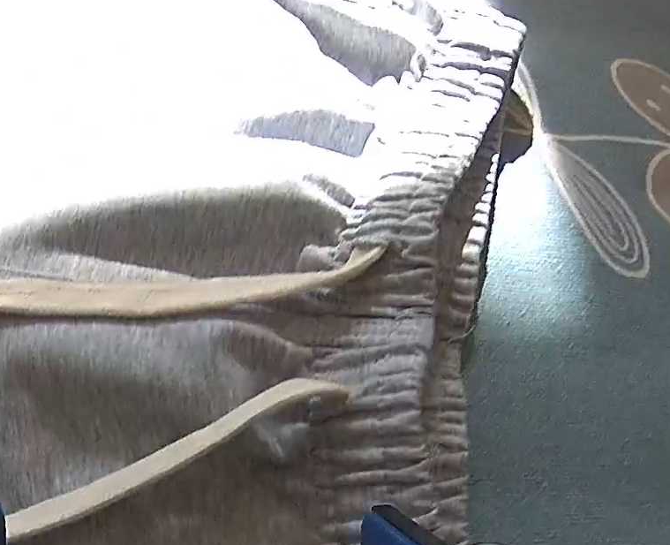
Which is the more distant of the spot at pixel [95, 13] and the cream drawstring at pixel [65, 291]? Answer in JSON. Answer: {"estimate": "spot at pixel [95, 13]"}
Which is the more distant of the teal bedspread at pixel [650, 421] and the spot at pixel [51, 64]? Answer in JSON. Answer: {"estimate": "spot at pixel [51, 64]"}
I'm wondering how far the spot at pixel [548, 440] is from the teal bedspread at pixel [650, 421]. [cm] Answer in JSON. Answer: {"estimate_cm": 4.5}
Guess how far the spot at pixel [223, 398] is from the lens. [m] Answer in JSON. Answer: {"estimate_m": 0.195}
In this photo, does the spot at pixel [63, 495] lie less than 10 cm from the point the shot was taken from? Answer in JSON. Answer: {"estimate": false}
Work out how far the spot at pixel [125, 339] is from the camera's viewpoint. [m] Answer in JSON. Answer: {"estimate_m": 0.199}
